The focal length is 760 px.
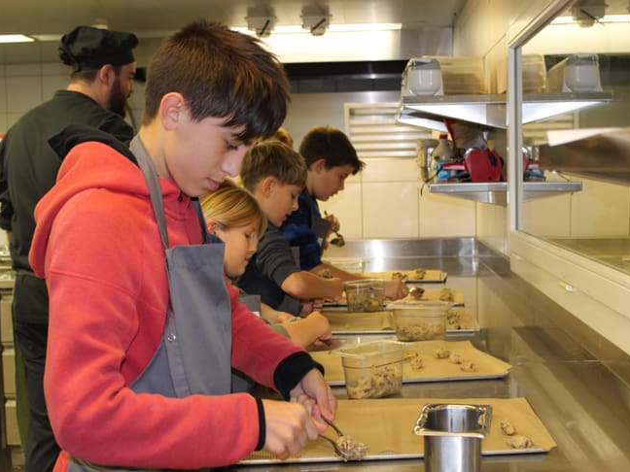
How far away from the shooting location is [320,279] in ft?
7.23

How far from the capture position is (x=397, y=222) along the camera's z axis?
4274 mm

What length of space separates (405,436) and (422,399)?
199 mm

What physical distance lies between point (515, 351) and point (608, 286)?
698mm

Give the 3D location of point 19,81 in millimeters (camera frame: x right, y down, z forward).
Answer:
(-1816, -955, 4700)

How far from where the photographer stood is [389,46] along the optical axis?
427cm

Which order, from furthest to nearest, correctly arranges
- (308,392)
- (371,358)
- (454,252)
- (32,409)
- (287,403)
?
(454,252), (32,409), (371,358), (308,392), (287,403)

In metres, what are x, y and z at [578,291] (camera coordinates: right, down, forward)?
(0.43, 0.09, 1.25)

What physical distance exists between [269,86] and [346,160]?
1758 millimetres

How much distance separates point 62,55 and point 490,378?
159cm

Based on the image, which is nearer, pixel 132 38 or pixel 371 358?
pixel 371 358

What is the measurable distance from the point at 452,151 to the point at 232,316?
1892 millimetres

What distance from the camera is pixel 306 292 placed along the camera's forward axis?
2.13m

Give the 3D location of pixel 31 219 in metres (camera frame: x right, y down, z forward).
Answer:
(-0.77, -0.05, 2.07)

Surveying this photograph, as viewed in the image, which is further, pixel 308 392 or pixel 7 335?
pixel 7 335

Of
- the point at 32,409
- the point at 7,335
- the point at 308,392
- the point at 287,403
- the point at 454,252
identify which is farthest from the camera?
the point at 454,252

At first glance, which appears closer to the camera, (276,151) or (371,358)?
(371,358)

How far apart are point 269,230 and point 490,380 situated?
886mm

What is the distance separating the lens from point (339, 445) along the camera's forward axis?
3.59 feet

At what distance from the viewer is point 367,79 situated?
4318mm

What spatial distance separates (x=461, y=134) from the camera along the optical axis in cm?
288

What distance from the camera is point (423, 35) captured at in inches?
170

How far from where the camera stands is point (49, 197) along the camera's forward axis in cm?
86
